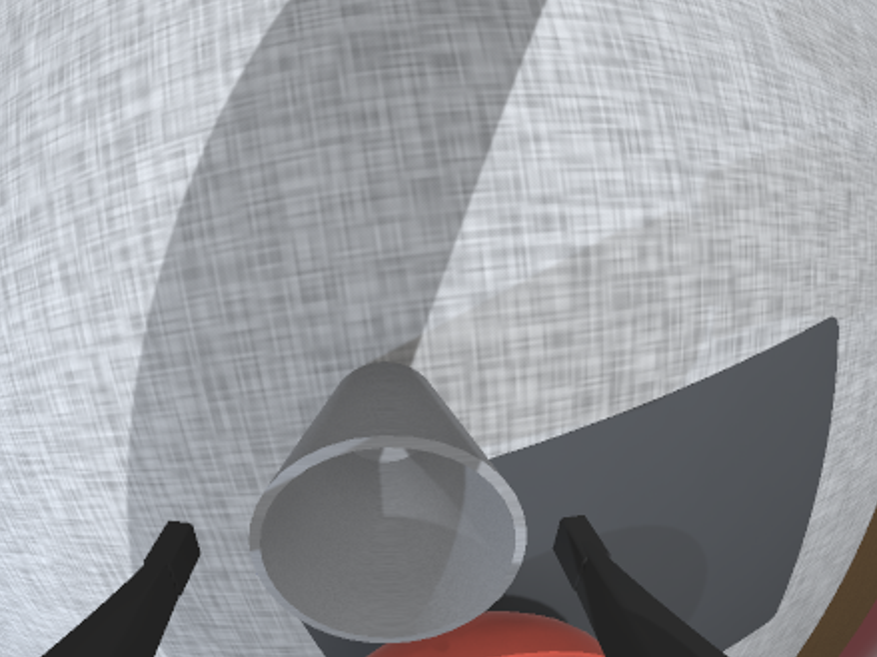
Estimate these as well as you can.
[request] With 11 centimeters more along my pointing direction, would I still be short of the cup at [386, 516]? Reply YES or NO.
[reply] NO
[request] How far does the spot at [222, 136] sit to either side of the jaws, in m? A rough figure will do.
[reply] 0.07 meters to the left, approximately.
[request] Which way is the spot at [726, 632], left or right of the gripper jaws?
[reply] Right, judging by the image.
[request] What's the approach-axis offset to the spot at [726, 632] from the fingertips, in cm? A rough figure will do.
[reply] 8 centimeters more.
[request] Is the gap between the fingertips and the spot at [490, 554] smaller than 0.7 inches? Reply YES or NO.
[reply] NO
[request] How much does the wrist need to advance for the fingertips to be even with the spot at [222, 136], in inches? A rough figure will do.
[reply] 4 inches forward.
